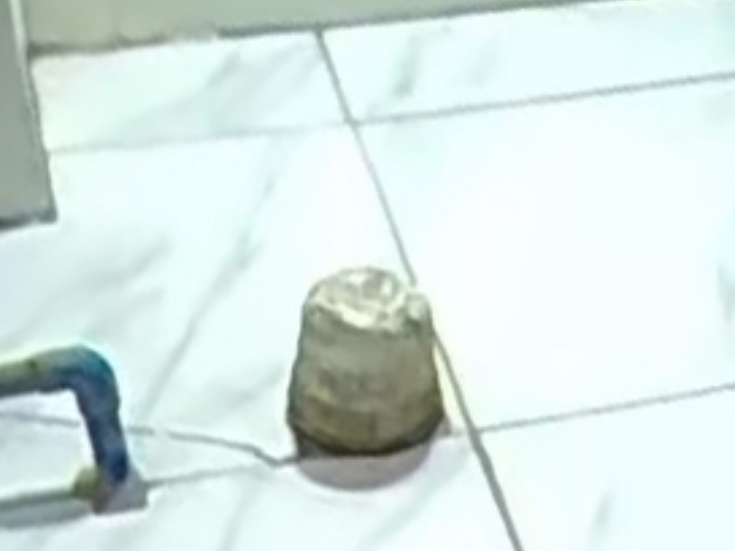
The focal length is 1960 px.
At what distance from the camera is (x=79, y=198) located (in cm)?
128.1

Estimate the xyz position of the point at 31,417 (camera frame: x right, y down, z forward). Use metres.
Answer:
(-0.184, 0.079, 1.127)

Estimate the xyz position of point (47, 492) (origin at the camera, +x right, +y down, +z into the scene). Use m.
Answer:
(-0.168, 0.116, 1.078)

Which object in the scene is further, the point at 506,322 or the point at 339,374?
the point at 506,322

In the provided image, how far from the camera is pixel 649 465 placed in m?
1.139

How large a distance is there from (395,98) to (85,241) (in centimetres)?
24.9

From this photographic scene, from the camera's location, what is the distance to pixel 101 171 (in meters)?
1.278

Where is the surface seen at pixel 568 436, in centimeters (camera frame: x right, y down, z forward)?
(11.7, 9.4, 114.1)

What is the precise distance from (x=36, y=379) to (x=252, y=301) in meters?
0.188

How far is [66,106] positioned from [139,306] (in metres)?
0.243

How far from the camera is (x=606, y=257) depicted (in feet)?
4.363

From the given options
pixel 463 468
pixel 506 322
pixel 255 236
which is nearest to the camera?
pixel 463 468

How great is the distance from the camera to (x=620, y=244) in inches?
52.01

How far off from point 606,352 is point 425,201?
170 millimetres

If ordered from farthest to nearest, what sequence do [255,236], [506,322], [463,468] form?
1. [506,322]
2. [255,236]
3. [463,468]

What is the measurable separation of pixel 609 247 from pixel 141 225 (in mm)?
316

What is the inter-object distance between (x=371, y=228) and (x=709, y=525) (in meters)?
0.325

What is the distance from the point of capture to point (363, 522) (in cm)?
106.3

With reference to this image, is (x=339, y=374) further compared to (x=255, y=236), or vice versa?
(x=255, y=236)

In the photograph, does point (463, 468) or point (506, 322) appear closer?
point (463, 468)

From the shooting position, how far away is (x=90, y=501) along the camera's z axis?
1075 mm

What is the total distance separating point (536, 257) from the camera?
1337 millimetres

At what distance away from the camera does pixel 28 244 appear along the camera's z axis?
49.62 inches
